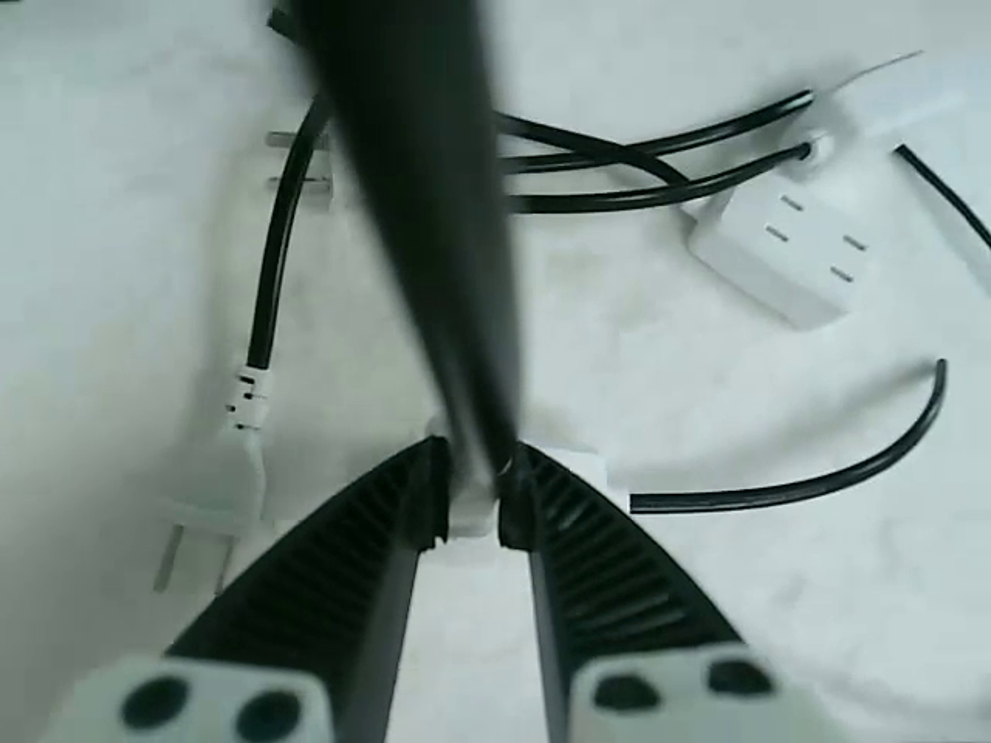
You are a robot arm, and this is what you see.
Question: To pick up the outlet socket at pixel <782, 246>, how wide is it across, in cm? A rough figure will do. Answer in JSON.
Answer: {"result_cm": 3}

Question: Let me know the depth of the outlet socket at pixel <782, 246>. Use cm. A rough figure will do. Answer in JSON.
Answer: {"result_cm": 20}

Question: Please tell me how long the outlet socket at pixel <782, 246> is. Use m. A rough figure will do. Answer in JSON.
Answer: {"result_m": 0.05}

